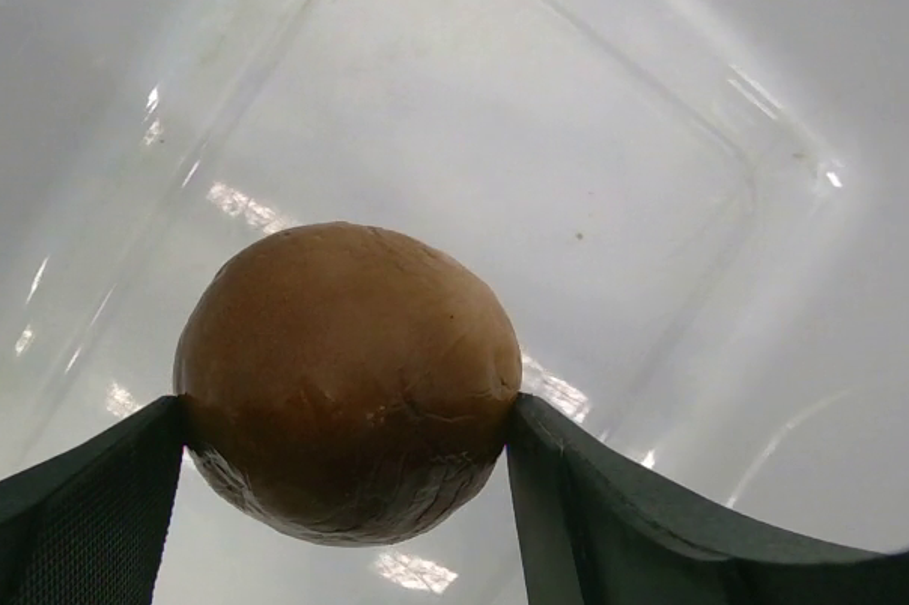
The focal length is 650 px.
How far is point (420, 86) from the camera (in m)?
0.250
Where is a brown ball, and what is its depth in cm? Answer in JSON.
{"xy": [346, 369], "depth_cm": 11.6}
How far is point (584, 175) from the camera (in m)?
0.258
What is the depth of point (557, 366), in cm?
26.8
